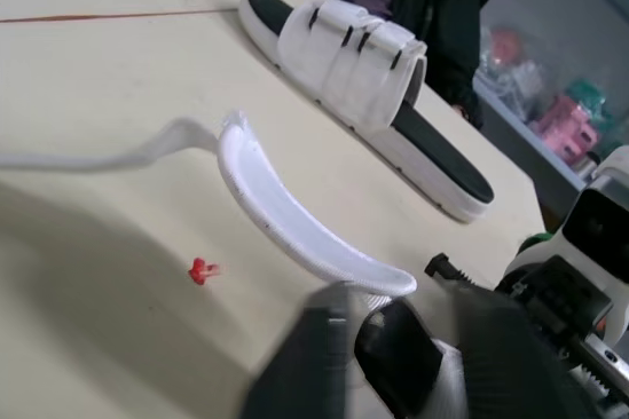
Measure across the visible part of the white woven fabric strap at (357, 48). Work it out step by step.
Actual span ≈ 7.7 cm
Edges: (323, 103), (377, 18)
Apparent span = √((377 − 323)² + (103 − 18)²) = 101 px
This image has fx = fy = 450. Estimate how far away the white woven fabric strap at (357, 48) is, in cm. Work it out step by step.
Distance from the camera = focal length × actual span / apparent span = 450 × 7.7 / 101 = 34.3 cm
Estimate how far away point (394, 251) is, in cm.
29.2
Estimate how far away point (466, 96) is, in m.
1.031
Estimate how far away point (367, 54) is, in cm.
33.9
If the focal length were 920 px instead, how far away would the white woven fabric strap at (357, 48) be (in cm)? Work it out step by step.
Distance from the camera = focal length × actual span / apparent span = 920 × 7.7 / 101 = 70.1 cm
